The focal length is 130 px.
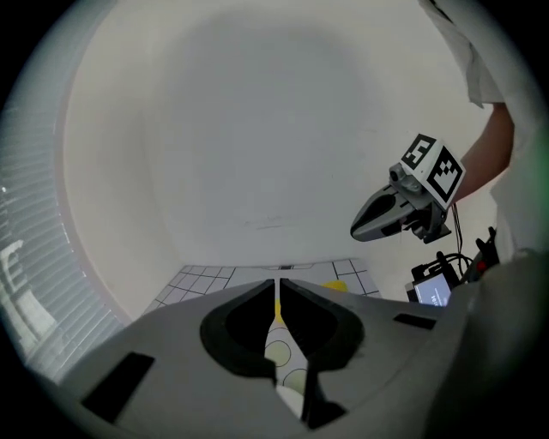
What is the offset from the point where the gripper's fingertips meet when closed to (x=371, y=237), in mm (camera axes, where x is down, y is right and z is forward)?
(-25, 132, 51)

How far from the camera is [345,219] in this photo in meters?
0.30

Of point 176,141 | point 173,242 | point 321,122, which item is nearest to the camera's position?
point 321,122

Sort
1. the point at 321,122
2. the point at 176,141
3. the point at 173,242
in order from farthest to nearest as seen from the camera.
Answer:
the point at 173,242
the point at 176,141
the point at 321,122

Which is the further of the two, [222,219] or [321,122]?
[222,219]

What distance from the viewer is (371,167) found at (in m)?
0.25

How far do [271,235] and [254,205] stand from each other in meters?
0.09

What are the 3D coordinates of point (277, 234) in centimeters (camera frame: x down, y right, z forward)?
(4.3, 0.6, 33.3)

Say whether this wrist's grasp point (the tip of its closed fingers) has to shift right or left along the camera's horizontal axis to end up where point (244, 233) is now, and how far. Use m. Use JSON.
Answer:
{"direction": "left", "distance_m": 0.090}

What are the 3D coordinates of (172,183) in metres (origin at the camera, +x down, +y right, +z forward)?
(-0.103, -0.306, 0.321)

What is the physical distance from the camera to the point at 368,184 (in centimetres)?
26.4

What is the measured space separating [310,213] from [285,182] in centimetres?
9.8

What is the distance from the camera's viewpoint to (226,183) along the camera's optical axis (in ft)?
1.01

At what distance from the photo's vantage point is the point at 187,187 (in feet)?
1.05

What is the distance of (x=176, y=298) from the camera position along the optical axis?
0.27m

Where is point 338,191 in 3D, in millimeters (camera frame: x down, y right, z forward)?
(-62, 147, 280)

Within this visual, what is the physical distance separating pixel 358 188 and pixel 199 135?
420mm

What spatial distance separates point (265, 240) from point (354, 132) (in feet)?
1.13

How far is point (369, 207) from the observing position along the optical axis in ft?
0.66

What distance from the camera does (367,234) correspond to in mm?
163

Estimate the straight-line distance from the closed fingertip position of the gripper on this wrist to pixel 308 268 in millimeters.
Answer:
249

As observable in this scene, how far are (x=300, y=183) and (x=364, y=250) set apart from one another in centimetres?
25.7

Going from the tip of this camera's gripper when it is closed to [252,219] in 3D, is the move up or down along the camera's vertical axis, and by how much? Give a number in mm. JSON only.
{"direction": "up", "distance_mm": 51}

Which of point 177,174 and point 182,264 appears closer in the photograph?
point 177,174

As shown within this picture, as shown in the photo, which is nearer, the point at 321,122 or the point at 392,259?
the point at 321,122

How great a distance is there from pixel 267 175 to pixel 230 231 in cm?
18.2

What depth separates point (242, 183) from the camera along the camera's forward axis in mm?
303
